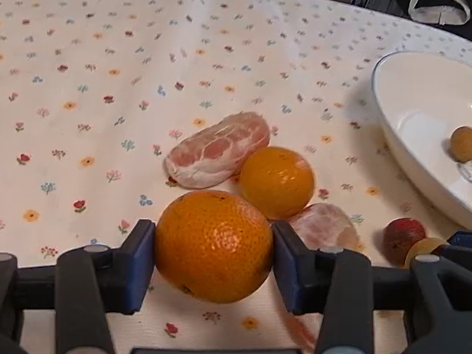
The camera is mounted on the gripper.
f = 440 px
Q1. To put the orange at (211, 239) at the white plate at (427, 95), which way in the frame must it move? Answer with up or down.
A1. up

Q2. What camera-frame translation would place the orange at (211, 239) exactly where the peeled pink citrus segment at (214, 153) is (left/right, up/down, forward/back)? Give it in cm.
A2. right 0.1cm, up 1.9cm and forward 10.4cm

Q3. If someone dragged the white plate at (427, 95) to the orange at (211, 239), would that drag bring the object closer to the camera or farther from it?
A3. closer

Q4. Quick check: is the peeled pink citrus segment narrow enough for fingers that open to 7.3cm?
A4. yes

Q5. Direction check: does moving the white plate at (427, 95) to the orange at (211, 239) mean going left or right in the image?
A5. left

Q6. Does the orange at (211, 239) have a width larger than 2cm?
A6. yes

